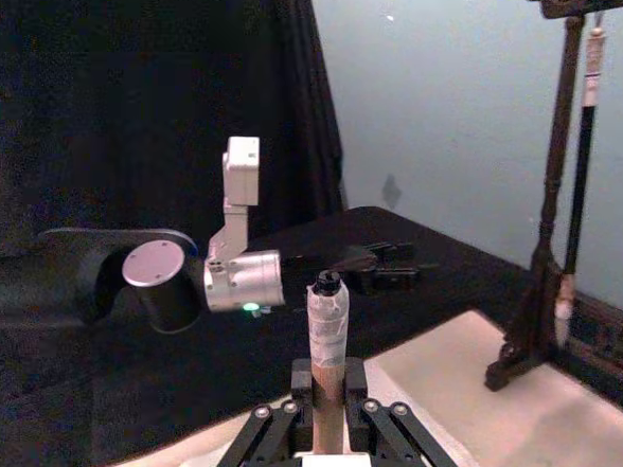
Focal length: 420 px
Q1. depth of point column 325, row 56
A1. approx. 95.4 centimeters

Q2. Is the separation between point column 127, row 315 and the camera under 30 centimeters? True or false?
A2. false

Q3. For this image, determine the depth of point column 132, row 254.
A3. approx. 40.1 centimeters

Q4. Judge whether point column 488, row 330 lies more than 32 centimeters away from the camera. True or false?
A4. true

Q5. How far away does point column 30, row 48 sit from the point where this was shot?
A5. approx. 70.6 centimeters

